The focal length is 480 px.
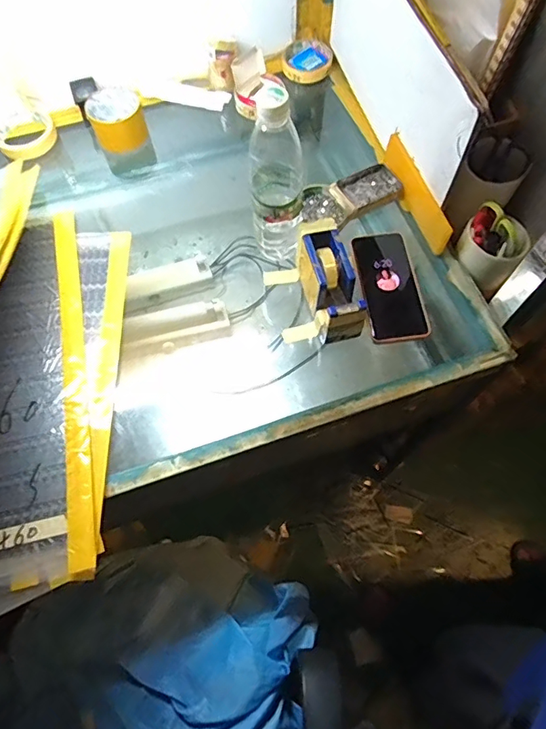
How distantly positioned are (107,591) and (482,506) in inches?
37.44

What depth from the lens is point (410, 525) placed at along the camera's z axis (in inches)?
49.41

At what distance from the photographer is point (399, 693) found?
1114mm

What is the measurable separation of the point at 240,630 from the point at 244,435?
320 mm

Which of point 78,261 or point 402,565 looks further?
point 402,565

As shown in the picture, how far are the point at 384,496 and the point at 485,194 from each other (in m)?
0.876

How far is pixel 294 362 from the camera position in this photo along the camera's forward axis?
0.856 m

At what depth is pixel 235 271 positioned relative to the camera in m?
0.866

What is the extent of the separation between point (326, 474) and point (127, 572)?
66.7 cm

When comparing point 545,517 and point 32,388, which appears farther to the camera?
point 545,517

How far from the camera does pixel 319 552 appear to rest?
1221 mm

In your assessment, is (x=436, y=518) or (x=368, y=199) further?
(x=436, y=518)

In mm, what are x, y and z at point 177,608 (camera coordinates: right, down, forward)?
(-141, 360, 704)

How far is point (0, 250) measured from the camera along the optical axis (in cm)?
56.6

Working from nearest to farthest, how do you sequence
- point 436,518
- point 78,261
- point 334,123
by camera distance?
point 78,261
point 334,123
point 436,518

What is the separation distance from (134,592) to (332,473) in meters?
0.679

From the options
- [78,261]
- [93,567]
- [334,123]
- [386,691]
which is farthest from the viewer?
[386,691]

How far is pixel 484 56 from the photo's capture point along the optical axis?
605 mm

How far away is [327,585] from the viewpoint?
120.2 cm

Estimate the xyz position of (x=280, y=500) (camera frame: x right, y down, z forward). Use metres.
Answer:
(0.020, 0.353, 1.242)

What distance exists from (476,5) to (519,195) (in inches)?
9.97

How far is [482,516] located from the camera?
123.8cm

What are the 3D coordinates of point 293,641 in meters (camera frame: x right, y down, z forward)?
(0.031, 0.416, 0.714)
